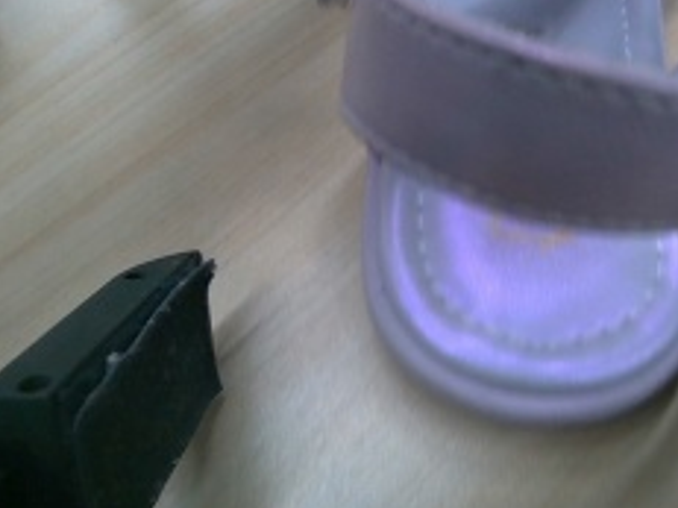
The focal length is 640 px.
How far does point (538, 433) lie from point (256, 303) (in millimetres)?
51

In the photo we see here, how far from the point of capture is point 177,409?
8.1cm

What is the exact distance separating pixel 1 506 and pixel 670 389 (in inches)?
3.57

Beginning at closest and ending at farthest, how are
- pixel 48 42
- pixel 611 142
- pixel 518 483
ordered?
pixel 611 142
pixel 518 483
pixel 48 42

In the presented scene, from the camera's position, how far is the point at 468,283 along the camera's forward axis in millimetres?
95

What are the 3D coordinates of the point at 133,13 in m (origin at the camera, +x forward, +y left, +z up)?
(0.147, 0.045, 0.054)

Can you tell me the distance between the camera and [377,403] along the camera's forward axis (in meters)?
0.10

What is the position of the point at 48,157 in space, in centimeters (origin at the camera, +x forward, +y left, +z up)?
(13.0, 5.6, 1.9)

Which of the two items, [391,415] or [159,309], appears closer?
[159,309]

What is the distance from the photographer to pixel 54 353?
0.07 meters

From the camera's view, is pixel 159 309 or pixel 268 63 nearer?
pixel 159 309

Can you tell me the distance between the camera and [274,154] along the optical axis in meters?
0.13

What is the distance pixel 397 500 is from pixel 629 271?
0.161 feet

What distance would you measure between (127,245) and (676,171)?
0.10 m

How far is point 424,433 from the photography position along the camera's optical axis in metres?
0.10

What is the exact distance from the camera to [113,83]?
5.41 inches

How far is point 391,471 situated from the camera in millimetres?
97

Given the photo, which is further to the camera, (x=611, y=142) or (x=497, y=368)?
(x=497, y=368)

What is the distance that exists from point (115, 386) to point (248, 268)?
49mm

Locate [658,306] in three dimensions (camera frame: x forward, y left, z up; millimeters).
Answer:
(90, -48, -8)

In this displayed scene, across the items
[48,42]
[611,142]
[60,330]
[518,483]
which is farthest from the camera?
[48,42]

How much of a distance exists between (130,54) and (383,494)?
0.341 feet

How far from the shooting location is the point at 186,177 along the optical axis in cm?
12.5
